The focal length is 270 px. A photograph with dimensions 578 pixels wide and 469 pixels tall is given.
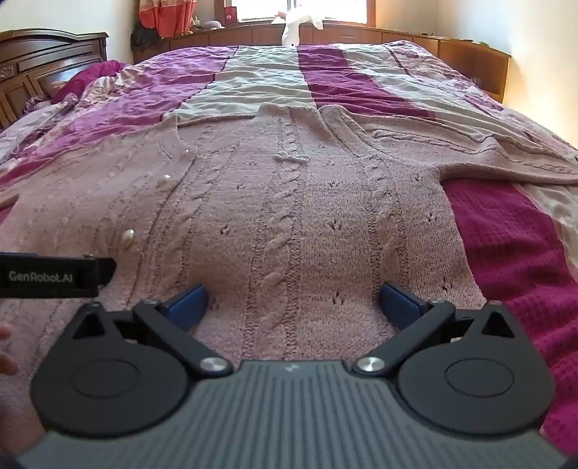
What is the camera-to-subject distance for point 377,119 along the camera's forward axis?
33.5cm

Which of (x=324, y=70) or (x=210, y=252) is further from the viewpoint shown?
(x=324, y=70)

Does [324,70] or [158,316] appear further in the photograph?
[324,70]

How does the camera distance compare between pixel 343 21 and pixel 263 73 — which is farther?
pixel 343 21

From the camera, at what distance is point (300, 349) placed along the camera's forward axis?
4.34 inches

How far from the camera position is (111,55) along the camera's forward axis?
1541 mm

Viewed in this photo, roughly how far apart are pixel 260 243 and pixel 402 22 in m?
3.049

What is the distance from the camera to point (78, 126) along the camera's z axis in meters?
0.555

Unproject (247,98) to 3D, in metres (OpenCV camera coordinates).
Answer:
(-0.090, -0.245, 0.489)

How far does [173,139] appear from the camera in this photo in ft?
1.065

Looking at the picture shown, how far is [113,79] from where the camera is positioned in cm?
91.3

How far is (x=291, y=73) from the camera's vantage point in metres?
0.733

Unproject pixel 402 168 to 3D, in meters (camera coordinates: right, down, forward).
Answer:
(0.097, -0.047, 0.221)

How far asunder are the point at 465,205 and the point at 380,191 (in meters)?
0.072

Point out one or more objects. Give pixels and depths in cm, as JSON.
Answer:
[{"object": "wooden ledge", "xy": [361, 35], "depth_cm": 187.2}, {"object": "white soft toy", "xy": [292, 27], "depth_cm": 177.3}, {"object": "cardigan", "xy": [289, 223], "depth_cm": 16.9}]

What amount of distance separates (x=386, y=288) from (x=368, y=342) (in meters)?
0.028

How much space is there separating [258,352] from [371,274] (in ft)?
0.236

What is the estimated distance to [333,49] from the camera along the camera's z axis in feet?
3.017
